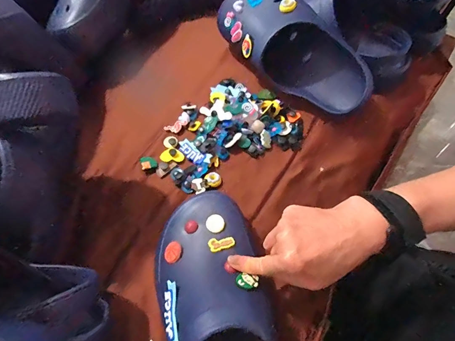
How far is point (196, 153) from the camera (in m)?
0.452
